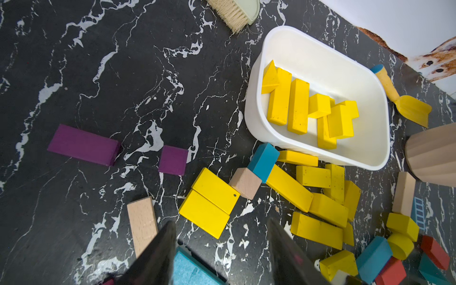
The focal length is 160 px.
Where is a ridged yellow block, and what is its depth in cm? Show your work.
Position in the image: (279, 99)
Edge pixels: (276, 124), (284, 70)
Size in pixels = sqrt((284 - 276)^2 + (124 - 70)^2) = 55 px
Physical size: about 9.3 cm
Distance = focal length * physical size / size in pixels = 160 * 9.3 / 55 = 27.1 cm
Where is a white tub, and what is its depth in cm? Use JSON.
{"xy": [338, 77], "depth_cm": 28.9}
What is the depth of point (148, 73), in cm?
22.3
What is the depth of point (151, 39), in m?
0.233
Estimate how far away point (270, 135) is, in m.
0.202
